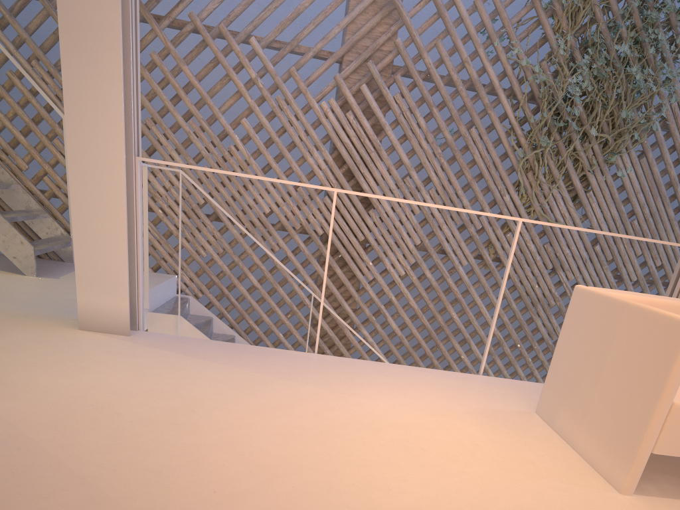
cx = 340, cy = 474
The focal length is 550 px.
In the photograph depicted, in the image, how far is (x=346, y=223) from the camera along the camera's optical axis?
2.96 metres

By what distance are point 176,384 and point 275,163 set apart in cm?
191

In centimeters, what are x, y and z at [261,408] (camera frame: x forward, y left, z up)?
(126, 18, 15)

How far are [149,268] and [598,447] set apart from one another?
8.12 ft

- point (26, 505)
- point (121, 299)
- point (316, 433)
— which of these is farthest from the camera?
point (121, 299)

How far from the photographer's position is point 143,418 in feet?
3.66

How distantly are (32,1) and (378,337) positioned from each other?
3244 millimetres

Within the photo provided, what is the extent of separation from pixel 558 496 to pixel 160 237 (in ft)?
8.23

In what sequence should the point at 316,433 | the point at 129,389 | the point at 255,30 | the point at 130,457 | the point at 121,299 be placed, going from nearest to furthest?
the point at 130,457, the point at 316,433, the point at 129,389, the point at 121,299, the point at 255,30

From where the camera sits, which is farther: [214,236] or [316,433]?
[214,236]

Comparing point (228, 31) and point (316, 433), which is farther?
point (228, 31)

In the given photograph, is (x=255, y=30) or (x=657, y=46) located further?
(x=255, y=30)

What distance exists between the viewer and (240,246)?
14.2 feet

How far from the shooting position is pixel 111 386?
126 centimetres

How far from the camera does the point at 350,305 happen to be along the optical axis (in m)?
3.16

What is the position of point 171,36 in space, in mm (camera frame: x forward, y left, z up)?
(3717, 1145, 2983)

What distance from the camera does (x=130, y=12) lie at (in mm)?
1385

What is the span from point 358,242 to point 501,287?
1476mm

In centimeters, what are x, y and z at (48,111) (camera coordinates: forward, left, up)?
(253, 135, 168)

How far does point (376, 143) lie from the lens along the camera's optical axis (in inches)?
107

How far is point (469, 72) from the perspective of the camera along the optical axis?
2.65 m

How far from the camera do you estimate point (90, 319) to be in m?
1.64

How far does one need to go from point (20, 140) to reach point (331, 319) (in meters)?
1.69
